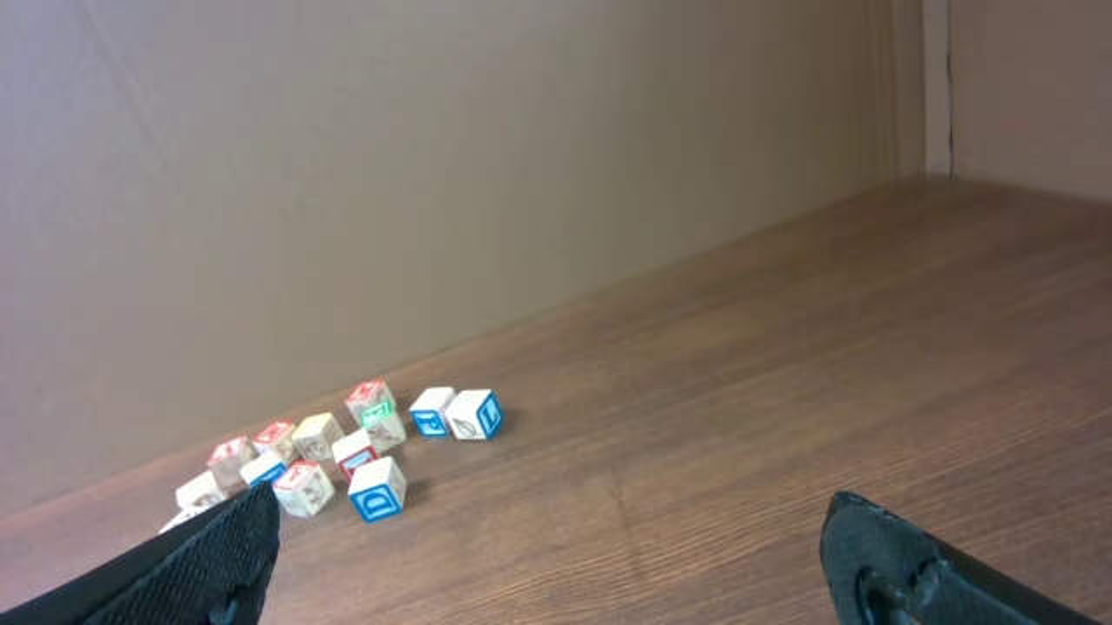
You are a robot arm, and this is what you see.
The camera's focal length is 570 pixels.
The width across the blue-edged cube at (376, 492) works out to 4 centimeters.
Looking through the camera, the red-faced cube at (353, 450) is about 45 centimeters away.
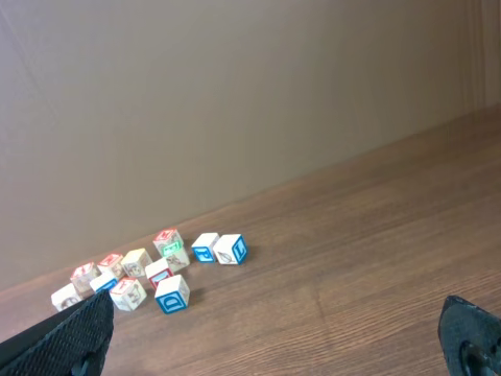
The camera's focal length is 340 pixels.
Looking through the camera, the blue-edged cube at (171, 296) is about 40 centimeters away.
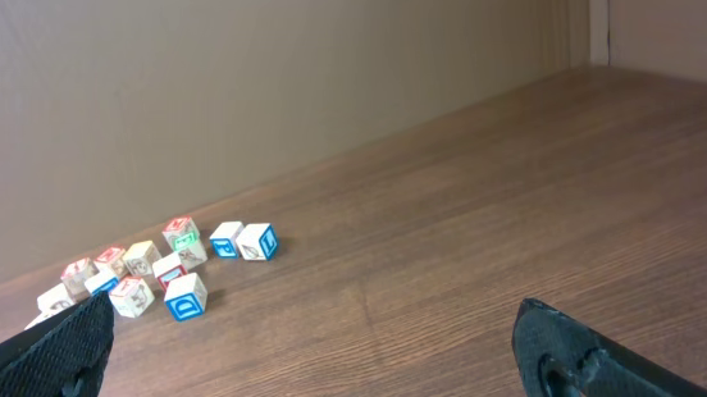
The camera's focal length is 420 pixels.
Looking through the camera, the red-faced cube at (168, 268) is about 45 centimeters away.
